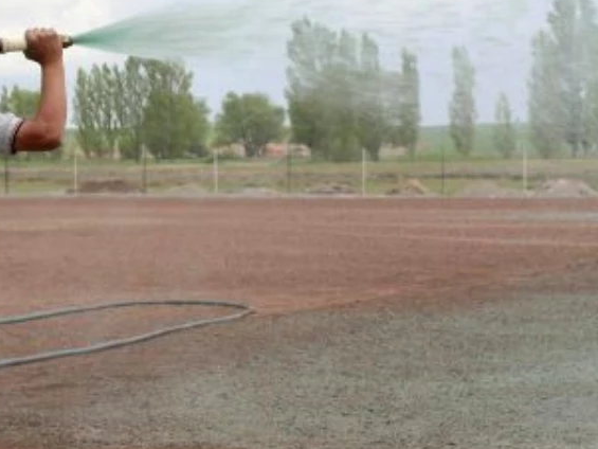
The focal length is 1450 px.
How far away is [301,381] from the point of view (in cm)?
1068

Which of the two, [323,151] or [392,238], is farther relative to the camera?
[323,151]

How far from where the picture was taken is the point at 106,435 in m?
8.73

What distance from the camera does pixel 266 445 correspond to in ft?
27.5

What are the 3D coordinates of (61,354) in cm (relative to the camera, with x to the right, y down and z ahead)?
(-200, 110, 1217)

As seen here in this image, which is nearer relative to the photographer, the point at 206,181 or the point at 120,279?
the point at 120,279

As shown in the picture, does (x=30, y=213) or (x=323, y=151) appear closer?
(x=30, y=213)

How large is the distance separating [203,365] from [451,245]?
15.1 metres

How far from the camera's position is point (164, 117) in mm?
75342

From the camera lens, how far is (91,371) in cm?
1154

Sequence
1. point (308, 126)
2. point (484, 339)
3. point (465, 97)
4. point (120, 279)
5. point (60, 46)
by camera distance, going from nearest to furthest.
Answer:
point (60, 46), point (484, 339), point (465, 97), point (120, 279), point (308, 126)

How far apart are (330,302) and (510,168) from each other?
5014cm

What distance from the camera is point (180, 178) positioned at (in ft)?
233

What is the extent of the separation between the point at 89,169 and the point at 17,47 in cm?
7401

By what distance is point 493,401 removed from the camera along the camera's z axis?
9.74 metres

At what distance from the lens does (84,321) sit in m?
15.1

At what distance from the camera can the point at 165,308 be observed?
52.6 ft

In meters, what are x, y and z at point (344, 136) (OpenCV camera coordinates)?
(1.63, -3.17, 51.98)

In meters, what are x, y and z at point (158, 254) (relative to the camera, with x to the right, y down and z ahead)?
(-2.41, 0.52, 24.76)

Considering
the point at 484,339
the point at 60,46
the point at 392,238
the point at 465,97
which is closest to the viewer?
the point at 60,46

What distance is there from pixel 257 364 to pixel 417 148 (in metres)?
39.9

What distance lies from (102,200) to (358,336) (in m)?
43.2

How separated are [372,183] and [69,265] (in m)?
44.6
